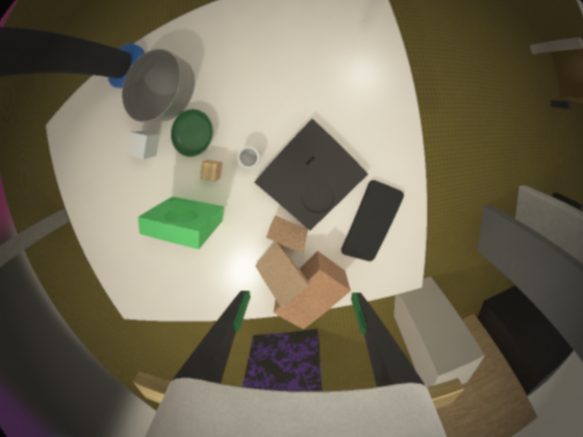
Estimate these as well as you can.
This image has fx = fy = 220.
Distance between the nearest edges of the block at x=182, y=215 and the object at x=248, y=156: 82 millimetres
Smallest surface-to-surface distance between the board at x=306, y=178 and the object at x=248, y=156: 13 millimetres
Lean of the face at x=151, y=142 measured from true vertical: 1°
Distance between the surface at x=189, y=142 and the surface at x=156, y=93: 119 millimetres
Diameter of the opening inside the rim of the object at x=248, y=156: 27 millimetres
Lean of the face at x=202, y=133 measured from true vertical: 90°
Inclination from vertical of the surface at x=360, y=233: 90°
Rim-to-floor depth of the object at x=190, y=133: 12 millimetres
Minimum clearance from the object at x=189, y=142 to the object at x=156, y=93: 6 millimetres
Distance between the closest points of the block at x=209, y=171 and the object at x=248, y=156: 32 millimetres
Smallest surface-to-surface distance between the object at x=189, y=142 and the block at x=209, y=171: 12 millimetres
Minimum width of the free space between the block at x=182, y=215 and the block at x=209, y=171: 48 millimetres
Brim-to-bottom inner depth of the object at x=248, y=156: 18 millimetres
